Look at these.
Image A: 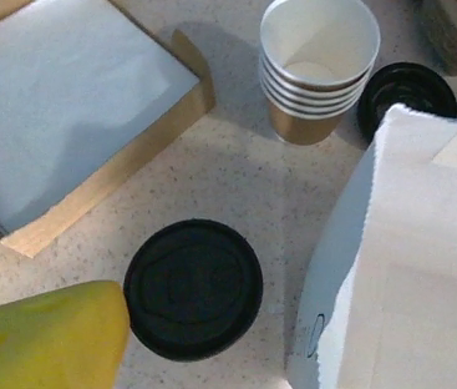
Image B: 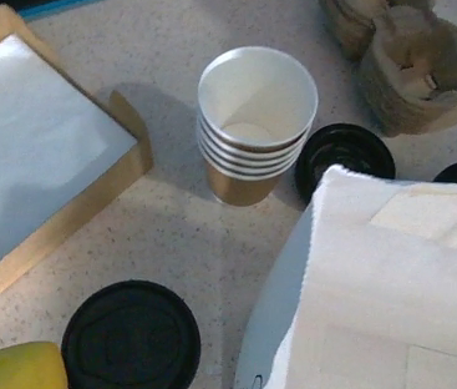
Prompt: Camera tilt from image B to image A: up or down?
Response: Down

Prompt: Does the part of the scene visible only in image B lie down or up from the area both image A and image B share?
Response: Up

